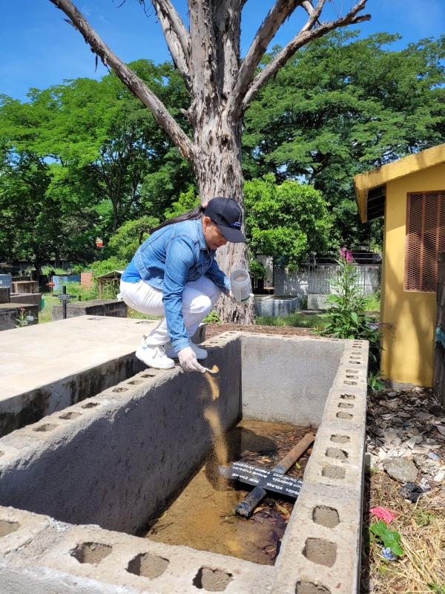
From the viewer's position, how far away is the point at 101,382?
13.3 ft

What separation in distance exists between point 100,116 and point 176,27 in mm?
14770

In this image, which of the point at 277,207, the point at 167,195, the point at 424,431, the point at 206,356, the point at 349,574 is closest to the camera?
the point at 349,574

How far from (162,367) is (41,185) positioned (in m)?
25.0

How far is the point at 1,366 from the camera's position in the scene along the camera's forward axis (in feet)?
13.3

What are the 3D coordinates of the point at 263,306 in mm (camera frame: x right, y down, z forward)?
(1399, 315, 15656)

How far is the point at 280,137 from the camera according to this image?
20625 millimetres

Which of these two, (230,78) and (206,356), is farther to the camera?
(230,78)

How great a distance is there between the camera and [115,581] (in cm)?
118

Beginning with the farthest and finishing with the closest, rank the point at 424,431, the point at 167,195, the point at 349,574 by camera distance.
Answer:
the point at 167,195 → the point at 424,431 → the point at 349,574

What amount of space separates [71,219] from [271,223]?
18.9 metres

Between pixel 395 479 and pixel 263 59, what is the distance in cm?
2136

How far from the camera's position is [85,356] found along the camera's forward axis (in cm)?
454

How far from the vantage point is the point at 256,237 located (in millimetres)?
15930

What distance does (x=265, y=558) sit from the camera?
2.95m

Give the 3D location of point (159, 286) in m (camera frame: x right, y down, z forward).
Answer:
(-0.46, -0.07, 3.37)

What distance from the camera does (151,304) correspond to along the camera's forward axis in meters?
3.46

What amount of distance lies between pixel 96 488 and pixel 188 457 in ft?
4.77

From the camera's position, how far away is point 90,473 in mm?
2504

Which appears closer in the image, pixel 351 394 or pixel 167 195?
pixel 351 394

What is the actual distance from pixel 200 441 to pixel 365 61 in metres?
20.3

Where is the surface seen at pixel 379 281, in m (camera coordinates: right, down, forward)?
(6.24, -0.61, 18.33)

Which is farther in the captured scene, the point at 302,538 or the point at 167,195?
the point at 167,195
